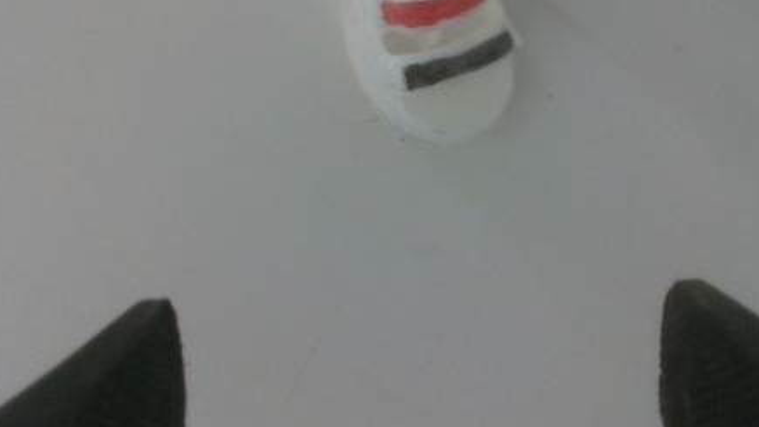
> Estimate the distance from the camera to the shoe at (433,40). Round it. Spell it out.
Eleven inches.
